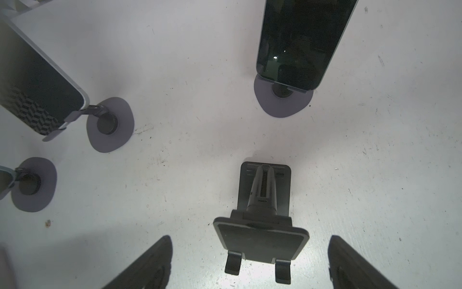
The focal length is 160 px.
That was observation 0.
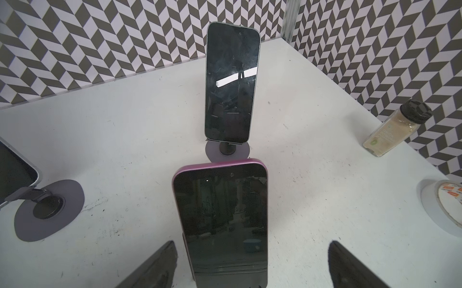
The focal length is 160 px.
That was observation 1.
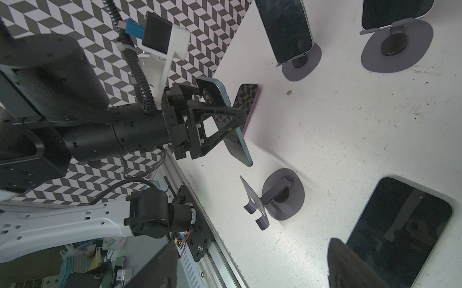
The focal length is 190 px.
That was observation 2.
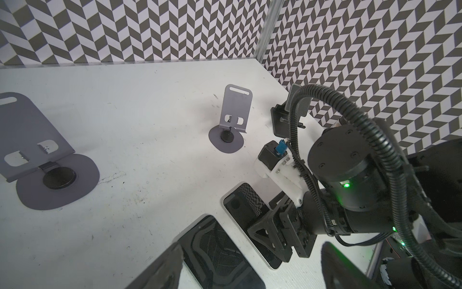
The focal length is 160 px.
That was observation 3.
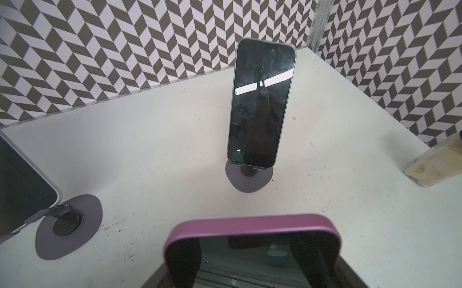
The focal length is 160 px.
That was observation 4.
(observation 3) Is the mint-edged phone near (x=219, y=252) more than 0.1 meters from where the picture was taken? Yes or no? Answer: Yes
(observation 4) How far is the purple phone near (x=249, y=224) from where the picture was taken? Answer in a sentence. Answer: The range from the camera to the purple phone near (x=249, y=224) is 0.064 meters.
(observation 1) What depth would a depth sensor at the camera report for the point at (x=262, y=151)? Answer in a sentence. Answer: Along the camera's viewing axis, the point at (x=262, y=151) is 0.327 meters out.
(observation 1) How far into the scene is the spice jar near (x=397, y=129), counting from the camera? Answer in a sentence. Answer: Judging by eye, the spice jar near (x=397, y=129) is 0.285 meters from the camera.
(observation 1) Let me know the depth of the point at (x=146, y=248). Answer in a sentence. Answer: The point at (x=146, y=248) appears at a camera distance of 0.231 meters.
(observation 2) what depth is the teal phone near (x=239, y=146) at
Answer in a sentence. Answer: The camera is separated from the teal phone near (x=239, y=146) by 0.290 meters.
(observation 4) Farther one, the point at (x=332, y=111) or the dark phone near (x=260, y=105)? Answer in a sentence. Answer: Of the point at (x=332, y=111) and the dark phone near (x=260, y=105), the camera is farther from the point at (x=332, y=111).
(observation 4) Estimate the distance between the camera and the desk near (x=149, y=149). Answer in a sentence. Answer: The estimated depth of the desk near (x=149, y=149) from the camera is 0.315 meters.
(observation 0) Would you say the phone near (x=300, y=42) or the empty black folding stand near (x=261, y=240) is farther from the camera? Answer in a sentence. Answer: Between the phone near (x=300, y=42) and the empty black folding stand near (x=261, y=240), the greater distance from the camera belongs to the phone.
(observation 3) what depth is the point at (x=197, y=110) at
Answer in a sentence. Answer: The distance from the camera to the point at (x=197, y=110) is 0.420 meters.
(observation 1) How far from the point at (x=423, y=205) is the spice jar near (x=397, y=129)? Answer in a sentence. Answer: The vector from the spice jar near (x=397, y=129) to the point at (x=423, y=205) has a length of 0.141 meters.
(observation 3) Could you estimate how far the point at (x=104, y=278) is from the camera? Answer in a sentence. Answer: The range from the camera to the point at (x=104, y=278) is 0.203 meters.
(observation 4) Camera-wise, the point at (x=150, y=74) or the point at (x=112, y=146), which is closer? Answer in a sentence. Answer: In the comparison between the point at (x=150, y=74) and the point at (x=112, y=146), the closer to the camera is the point at (x=112, y=146).
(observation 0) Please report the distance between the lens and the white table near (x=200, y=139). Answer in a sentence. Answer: The estimated depth of the white table near (x=200, y=139) from the camera is 0.244 meters.
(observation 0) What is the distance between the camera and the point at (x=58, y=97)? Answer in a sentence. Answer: The camera is separated from the point at (x=58, y=97) by 0.178 meters.
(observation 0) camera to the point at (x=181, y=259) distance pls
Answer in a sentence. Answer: The point at (x=181, y=259) sits 0.231 meters from the camera.
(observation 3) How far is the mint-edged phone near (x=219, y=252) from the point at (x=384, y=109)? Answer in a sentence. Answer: Taking depth into account, the mint-edged phone near (x=219, y=252) and the point at (x=384, y=109) are 0.599 meters apart.
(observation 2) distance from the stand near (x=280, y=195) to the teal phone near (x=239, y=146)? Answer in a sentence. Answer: In the real scene, the stand near (x=280, y=195) and the teal phone near (x=239, y=146) are separated by 0.115 meters, point to point.
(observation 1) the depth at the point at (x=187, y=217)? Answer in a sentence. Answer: The range from the camera to the point at (x=187, y=217) is 0.130 meters.
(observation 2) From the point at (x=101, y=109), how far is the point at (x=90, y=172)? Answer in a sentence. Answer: As the crow flies, the point at (x=101, y=109) to the point at (x=90, y=172) is 0.542 meters.
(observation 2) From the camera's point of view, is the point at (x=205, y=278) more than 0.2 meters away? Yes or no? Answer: Yes
